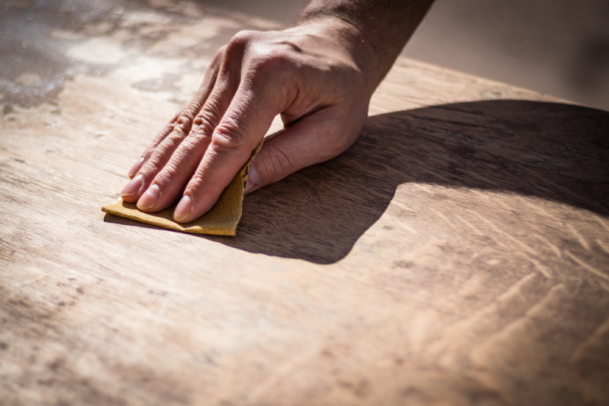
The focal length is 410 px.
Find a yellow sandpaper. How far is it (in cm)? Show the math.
Location: (206, 221)
Opposite edges: (103, 210), (242, 202)
Apparent span = √((242 − 103)² + (210 − 202)²) = 139 px
Actual span ≈ 9.0 cm
Distance from the camera = focal length × actual span ÷ apparent span = 410 × 9.0 ÷ 139 = 26.5 cm
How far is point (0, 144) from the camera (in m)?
0.329
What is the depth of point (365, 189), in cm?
30.0
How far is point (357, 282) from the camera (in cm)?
22.9
